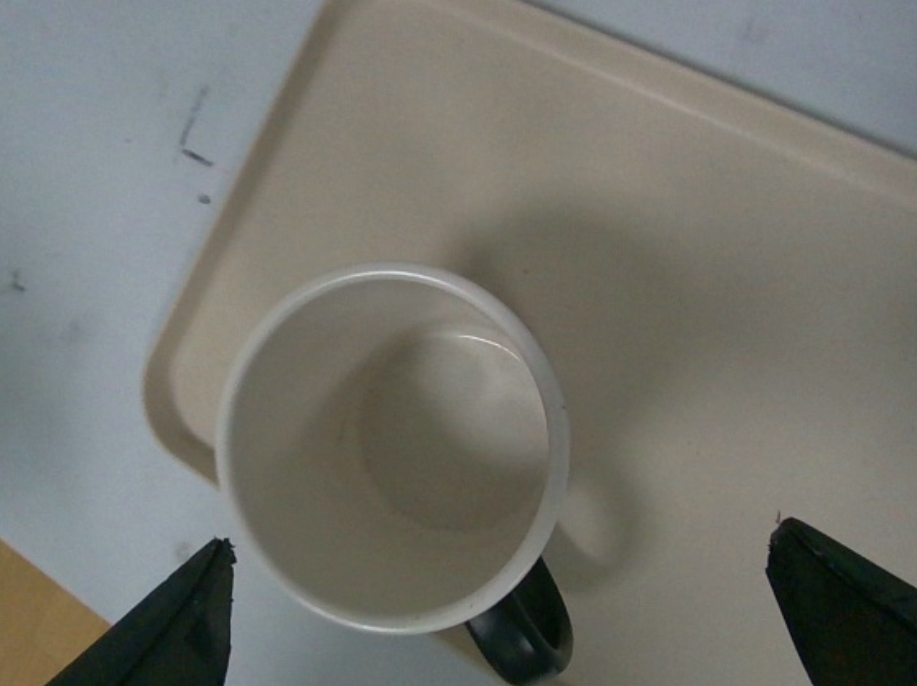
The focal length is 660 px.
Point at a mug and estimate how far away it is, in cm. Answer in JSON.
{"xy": [389, 471], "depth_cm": 25.5}
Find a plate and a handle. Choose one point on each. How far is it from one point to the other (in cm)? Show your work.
Plate: at (684, 273), depth ≈ 23.0 cm
Handle: at (522, 625), depth ≈ 18.4 cm
Offset across the image ≈ 12.5 cm
Depth offset = 23.0 − 18.4 = 4.6 cm
Total distance = √(offset across the image² + depth offset²) = √(12.5² + 4.6²) = 13.3 cm
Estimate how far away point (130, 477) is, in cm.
29.2
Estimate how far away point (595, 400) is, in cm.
23.6
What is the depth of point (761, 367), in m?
0.222
